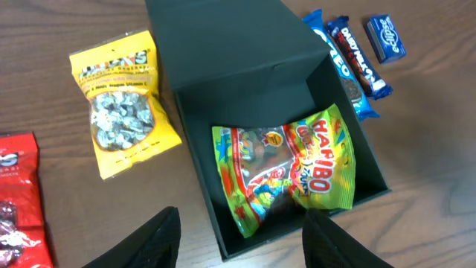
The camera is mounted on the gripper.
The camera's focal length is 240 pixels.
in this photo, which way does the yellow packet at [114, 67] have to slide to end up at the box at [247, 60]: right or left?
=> right
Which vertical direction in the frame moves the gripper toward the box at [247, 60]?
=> up
